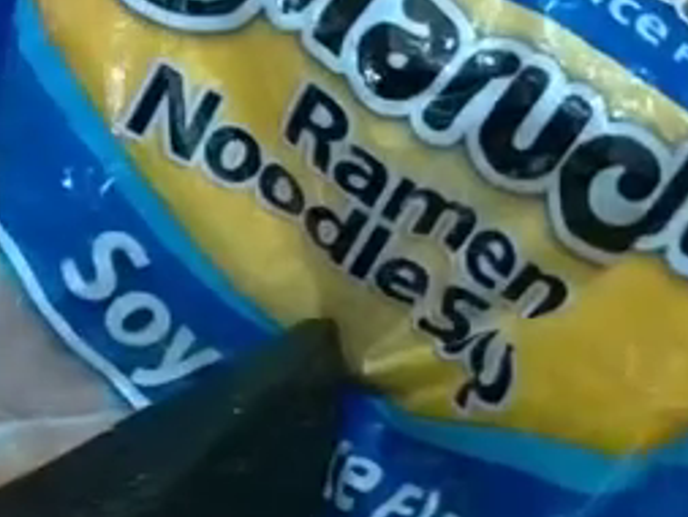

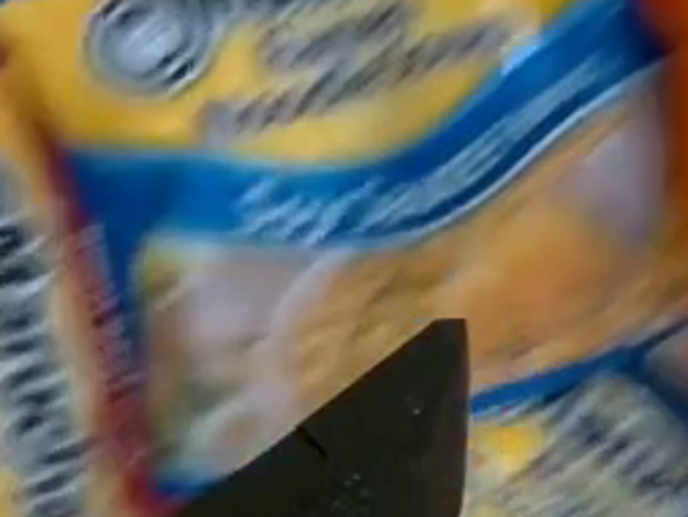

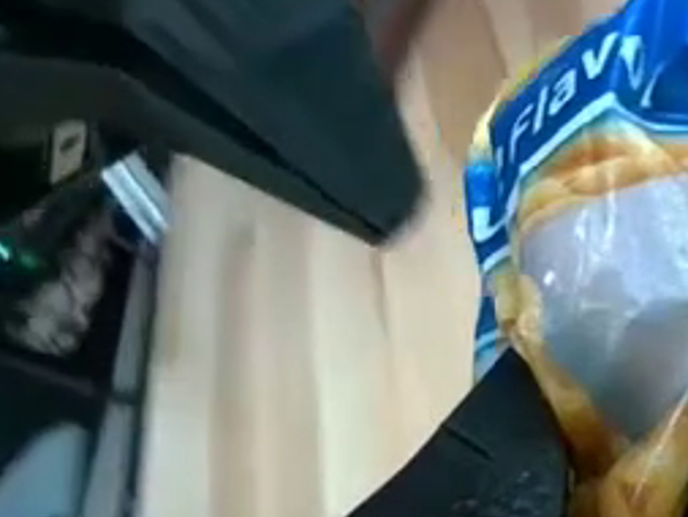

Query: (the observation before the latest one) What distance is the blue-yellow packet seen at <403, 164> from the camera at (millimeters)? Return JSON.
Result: {"result_mm": 188}
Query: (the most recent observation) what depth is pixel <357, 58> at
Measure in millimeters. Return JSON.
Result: {"result_mm": 153}
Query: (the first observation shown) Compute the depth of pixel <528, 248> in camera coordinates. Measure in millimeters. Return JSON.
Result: {"result_mm": 82}
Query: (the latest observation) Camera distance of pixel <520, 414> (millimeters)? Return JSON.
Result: {"result_mm": 78}
